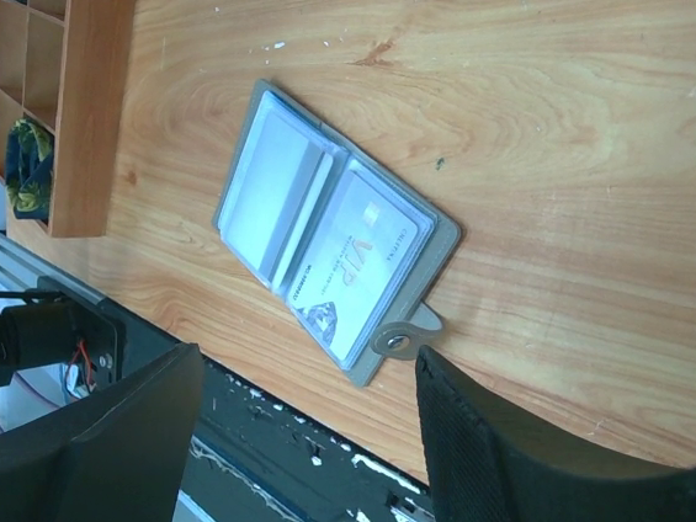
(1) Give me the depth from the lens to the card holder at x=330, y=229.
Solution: Looks like 10.9 in.
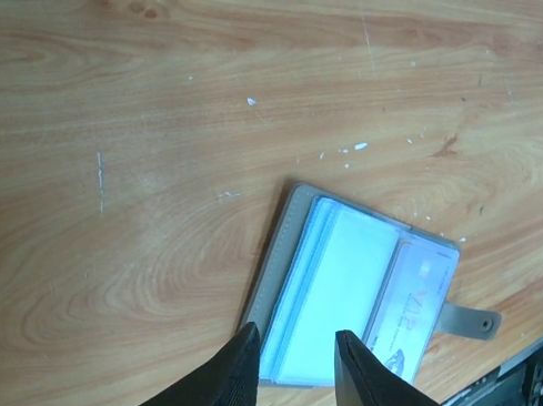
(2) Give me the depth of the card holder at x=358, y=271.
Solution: Looks like 10.1 in.
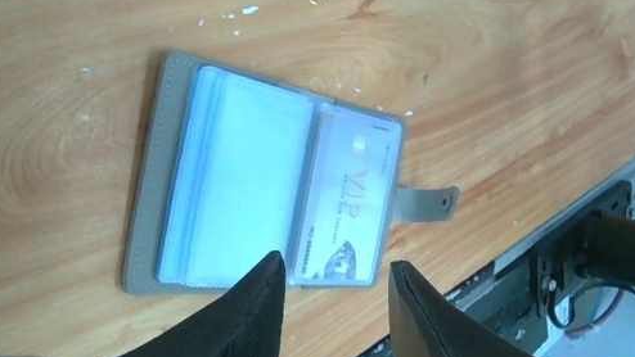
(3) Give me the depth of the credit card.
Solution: Looks like 11.9 in.
